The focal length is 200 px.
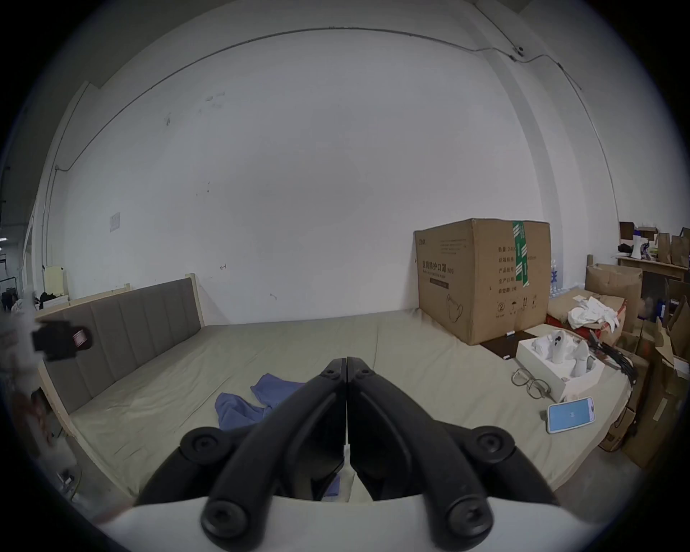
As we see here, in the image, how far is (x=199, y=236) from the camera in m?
1.172

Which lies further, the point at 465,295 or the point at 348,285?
the point at 348,285

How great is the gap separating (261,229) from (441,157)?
1308 millimetres

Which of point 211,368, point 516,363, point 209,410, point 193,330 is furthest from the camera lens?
point 193,330

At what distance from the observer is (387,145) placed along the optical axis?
45.28 inches

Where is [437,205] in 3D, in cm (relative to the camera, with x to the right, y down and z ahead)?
(61.5, -47.2, 121.0)

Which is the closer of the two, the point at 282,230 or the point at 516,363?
the point at 516,363

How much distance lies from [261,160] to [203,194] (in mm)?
487

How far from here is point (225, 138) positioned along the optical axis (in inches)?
43.03

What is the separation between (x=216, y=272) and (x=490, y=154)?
7.341ft

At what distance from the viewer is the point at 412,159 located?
1166 millimetres

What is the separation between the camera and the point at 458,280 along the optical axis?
2.534ft

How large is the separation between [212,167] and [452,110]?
6.167 ft

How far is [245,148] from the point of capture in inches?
43.86

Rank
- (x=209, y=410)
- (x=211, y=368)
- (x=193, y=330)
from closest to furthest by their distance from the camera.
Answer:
(x=209, y=410), (x=211, y=368), (x=193, y=330)

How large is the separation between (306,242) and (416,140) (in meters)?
1.029

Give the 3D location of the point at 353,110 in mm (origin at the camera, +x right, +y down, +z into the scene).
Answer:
(58, -1143, 1109)

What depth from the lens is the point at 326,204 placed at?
3.902 feet

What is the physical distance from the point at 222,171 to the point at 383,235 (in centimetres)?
118.8

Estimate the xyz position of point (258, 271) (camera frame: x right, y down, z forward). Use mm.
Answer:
(-548, -30, 1220)

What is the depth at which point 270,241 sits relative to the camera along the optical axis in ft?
3.942

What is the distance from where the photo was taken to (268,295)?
1239 mm

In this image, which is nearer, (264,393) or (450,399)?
(450,399)
